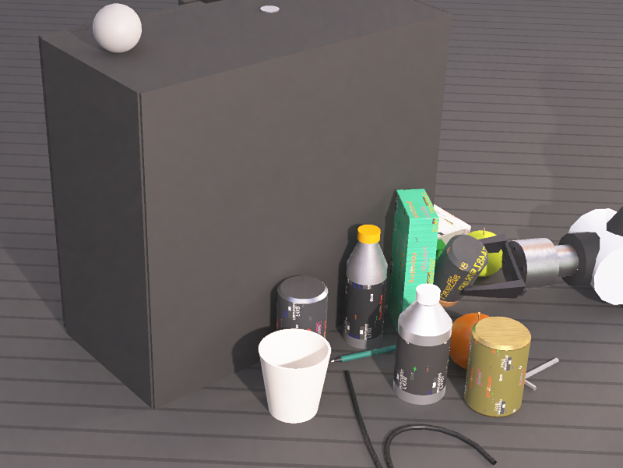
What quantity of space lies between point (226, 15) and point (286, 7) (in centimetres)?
8.8

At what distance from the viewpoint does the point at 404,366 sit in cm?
146.3

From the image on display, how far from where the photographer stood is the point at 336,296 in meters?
1.603

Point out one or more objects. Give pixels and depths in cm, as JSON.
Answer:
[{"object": "bottle", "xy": [365, 291], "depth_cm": 154.2}, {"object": "jar", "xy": [459, 267], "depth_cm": 154.6}]

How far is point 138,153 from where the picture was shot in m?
1.287

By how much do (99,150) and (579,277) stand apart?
2.360ft

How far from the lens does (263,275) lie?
149.0 centimetres

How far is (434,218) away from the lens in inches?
59.79

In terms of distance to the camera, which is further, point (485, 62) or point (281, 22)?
point (485, 62)

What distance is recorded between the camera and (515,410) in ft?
4.803

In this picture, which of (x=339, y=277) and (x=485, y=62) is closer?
(x=339, y=277)

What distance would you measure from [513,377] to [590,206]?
0.644 meters

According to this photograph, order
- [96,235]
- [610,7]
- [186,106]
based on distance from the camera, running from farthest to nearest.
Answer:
[610,7]
[96,235]
[186,106]

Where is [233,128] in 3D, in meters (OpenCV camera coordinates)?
(-0.092, -0.125, 1.355)

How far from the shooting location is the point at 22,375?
150.9cm

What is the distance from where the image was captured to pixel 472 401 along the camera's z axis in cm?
146.3

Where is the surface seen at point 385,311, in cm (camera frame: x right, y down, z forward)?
(10.8, 11.3, 167.2)

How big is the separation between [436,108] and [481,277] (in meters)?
0.313
